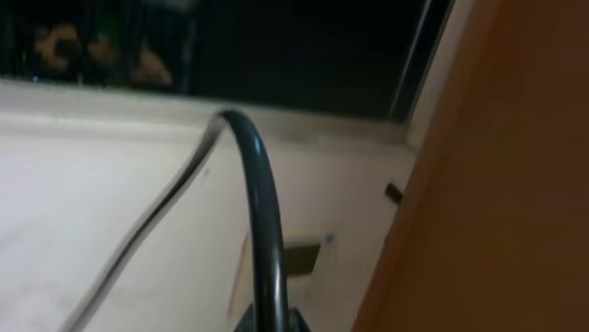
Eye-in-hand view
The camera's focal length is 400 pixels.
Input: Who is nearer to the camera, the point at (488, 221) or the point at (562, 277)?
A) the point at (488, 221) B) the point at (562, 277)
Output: B
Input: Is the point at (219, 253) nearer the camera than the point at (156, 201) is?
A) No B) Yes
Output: A
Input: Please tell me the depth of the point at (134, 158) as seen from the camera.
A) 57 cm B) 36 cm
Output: B
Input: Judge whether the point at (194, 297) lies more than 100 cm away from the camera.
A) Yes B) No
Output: B
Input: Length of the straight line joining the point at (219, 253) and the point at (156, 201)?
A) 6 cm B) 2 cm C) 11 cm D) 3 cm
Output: C
